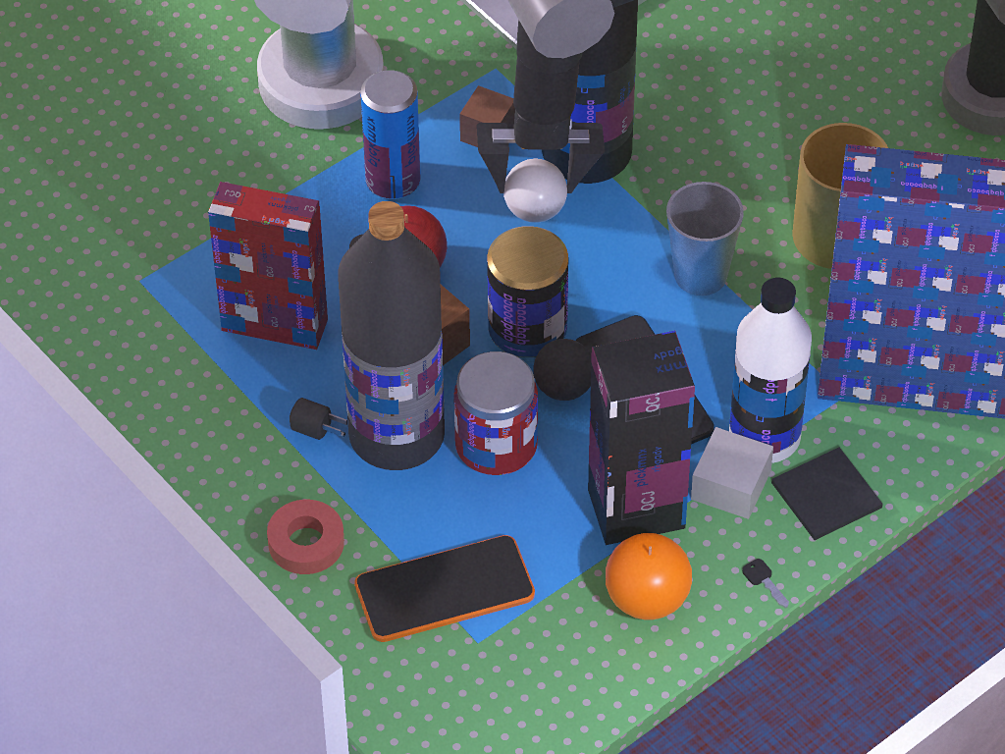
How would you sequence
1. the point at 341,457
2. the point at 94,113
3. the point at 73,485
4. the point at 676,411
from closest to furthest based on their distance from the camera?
the point at 73,485
the point at 676,411
the point at 341,457
the point at 94,113

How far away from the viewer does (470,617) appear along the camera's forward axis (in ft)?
10.08

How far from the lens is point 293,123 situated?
3.41 meters

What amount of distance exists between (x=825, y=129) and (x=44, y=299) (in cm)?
75.0

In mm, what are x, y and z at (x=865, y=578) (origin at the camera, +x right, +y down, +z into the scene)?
(408, 227, 3938)

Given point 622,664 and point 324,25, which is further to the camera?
point 324,25

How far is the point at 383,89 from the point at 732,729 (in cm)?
92.9

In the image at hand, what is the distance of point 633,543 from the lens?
9.989ft

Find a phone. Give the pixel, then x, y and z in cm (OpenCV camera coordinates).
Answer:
[444, 588], at (-5.1, 18.6, 308.6)

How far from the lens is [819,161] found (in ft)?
10.83

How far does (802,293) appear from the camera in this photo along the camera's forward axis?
3.29 metres

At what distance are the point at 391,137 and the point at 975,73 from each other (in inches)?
22.60

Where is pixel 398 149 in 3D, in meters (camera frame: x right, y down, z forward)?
(-0.098, -0.214, 3.302)

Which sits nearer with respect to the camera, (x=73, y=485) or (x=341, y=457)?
(x=73, y=485)

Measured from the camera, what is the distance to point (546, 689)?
9.951ft

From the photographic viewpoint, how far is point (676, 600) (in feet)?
9.97

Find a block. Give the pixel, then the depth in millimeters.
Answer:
[731,472], 3122 millimeters

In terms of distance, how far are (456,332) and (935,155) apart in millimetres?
492

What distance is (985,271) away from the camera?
9.968 feet
